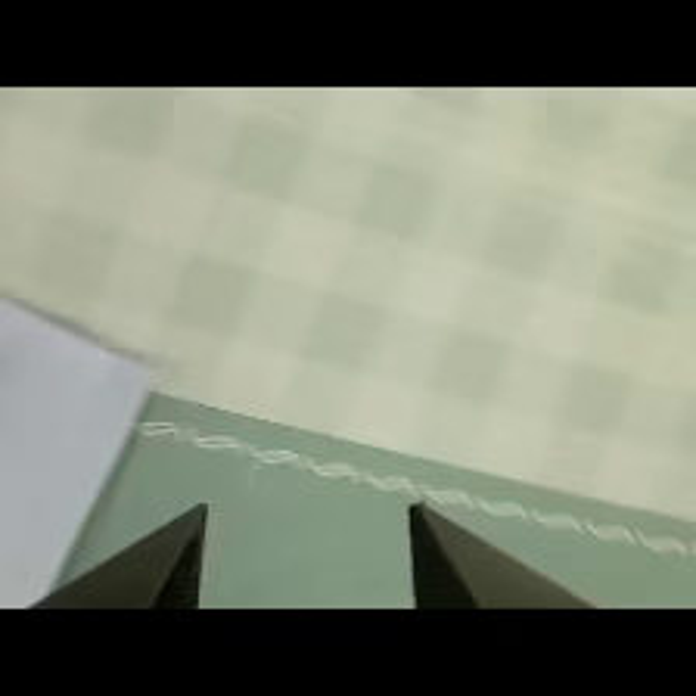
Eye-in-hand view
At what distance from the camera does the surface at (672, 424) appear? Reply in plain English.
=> Looks like 16.6 in.
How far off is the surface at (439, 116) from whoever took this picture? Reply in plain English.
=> The surface at (439, 116) sits about 15.4 in away.
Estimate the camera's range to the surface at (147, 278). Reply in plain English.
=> Somewhere near 15.2 in.
